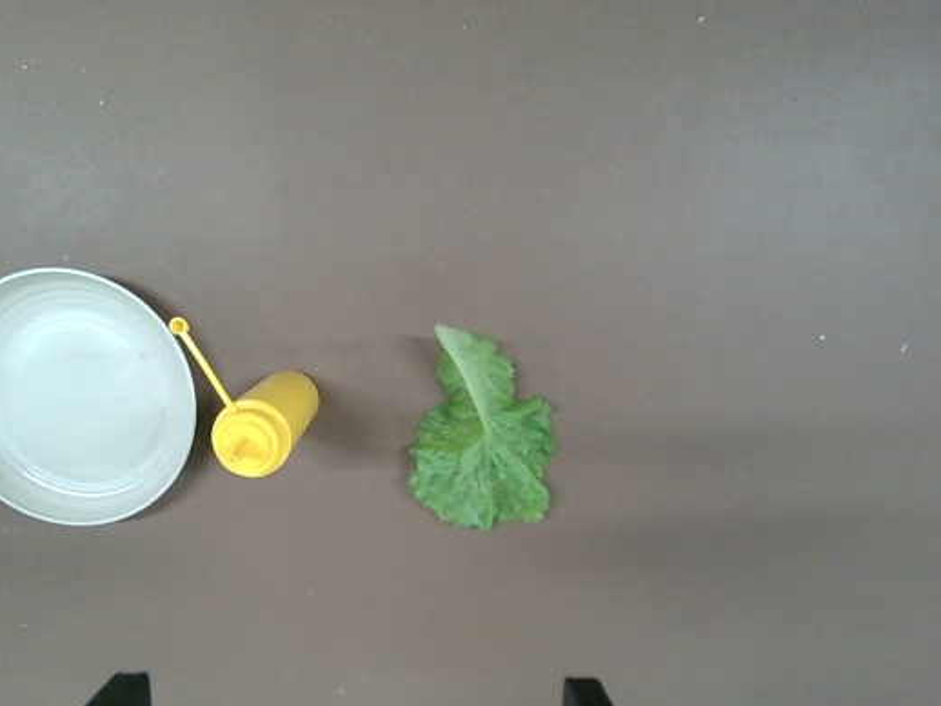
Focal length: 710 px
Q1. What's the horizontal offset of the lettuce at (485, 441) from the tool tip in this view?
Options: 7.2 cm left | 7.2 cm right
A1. 7.2 cm right

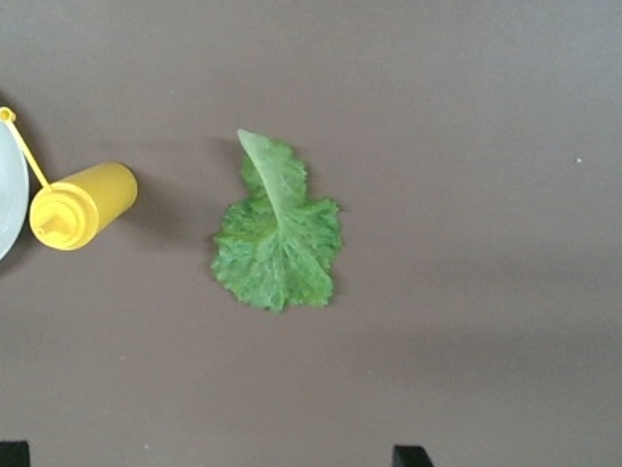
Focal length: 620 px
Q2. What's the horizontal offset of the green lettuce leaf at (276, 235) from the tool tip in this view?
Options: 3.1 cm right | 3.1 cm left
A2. 3.1 cm right

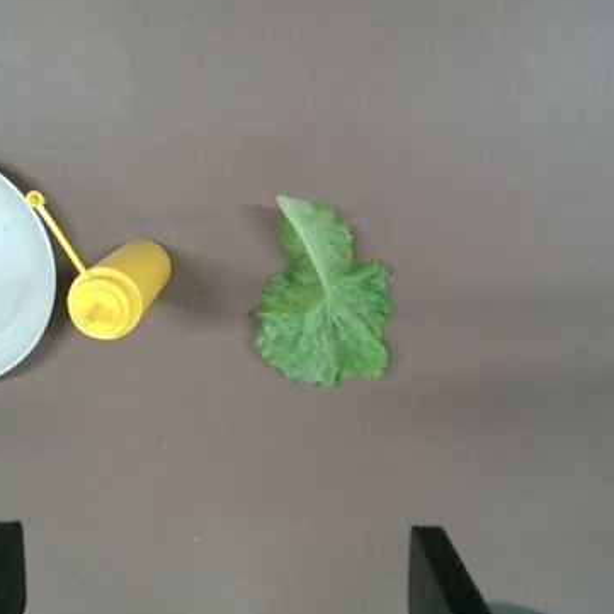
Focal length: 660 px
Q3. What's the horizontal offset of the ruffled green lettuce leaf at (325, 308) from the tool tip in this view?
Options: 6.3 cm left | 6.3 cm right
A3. 6.3 cm right

